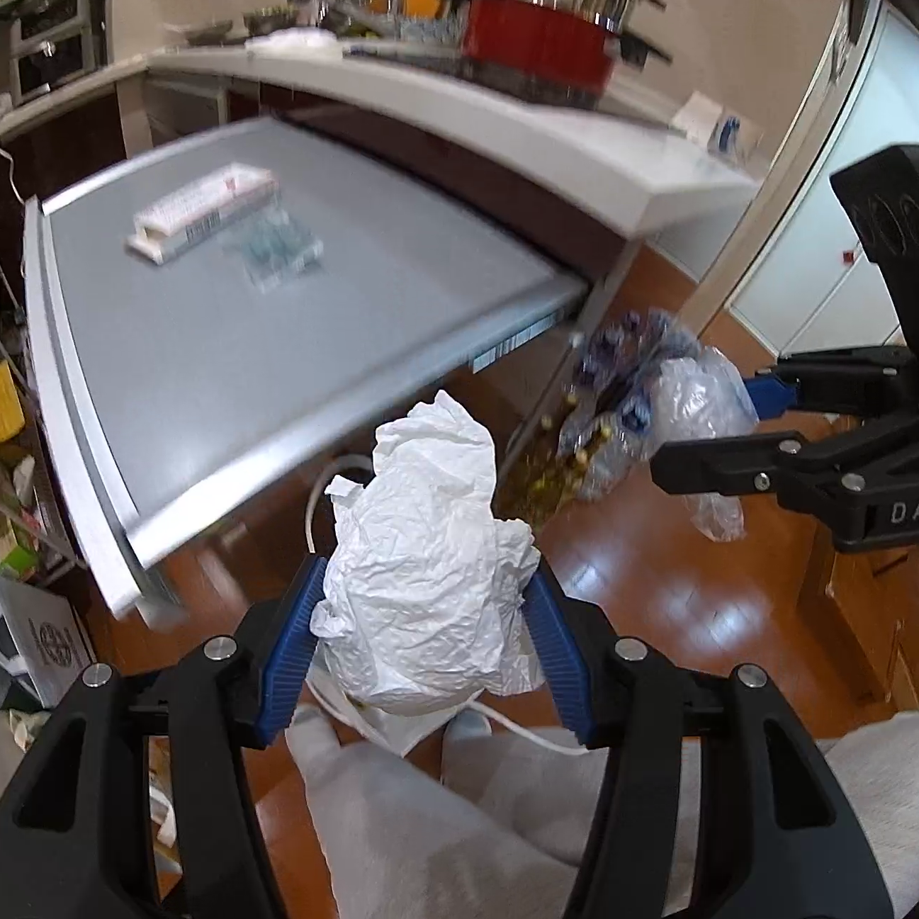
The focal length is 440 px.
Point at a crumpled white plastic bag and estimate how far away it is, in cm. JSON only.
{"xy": [427, 574], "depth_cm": 9.0}
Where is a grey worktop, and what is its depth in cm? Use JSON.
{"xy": [158, 396], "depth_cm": 21.8}
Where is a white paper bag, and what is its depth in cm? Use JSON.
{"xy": [406, 726], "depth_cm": 32.8}
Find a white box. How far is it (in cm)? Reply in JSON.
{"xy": [200, 212], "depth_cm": 28.6}
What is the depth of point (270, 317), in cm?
26.0
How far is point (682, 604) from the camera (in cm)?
96.6
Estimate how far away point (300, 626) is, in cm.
8.8
